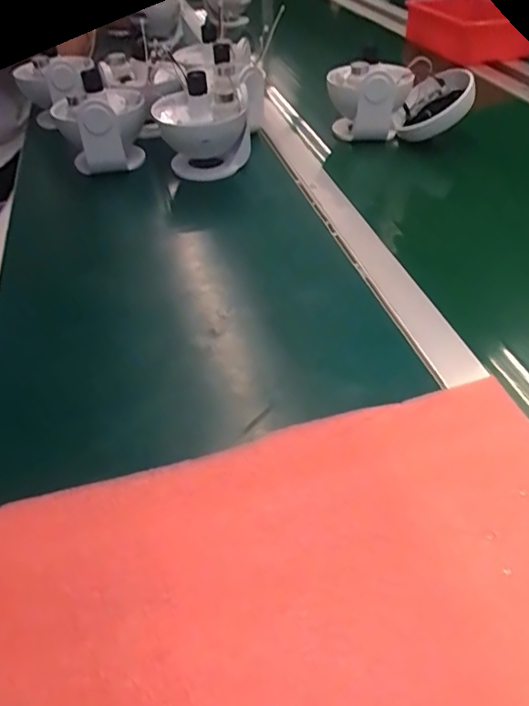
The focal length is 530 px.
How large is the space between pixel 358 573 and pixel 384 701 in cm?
6.2

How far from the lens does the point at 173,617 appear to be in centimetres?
28.1

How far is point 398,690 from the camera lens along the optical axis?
9.83 inches

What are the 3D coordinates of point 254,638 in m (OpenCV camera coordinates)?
(-0.005, 0.145, 0.269)

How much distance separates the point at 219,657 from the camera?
0.864ft

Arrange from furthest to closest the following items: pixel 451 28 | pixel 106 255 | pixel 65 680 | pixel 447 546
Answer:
pixel 451 28, pixel 106 255, pixel 447 546, pixel 65 680

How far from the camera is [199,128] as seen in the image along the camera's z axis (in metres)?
0.660

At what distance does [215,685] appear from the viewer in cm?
25.4

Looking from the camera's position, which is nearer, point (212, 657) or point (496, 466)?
point (212, 657)

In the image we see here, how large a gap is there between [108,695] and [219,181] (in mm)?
596

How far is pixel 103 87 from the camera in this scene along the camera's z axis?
0.666 metres

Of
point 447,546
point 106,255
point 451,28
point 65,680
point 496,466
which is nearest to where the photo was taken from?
point 65,680

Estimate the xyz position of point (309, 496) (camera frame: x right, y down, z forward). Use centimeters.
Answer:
(2.8, 8.9, 32.8)

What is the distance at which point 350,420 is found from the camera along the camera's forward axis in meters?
0.369

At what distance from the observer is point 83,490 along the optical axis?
0.336 m

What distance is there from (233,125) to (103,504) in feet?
1.581

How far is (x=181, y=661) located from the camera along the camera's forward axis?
26.4 centimetres

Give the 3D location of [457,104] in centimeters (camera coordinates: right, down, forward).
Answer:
(24.7, -31.8, 67.7)

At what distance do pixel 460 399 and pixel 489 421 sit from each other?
0.084 feet

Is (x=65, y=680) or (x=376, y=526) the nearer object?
(x=65, y=680)

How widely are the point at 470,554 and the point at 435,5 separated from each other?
3.713 ft

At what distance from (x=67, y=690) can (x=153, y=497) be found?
0.108 meters
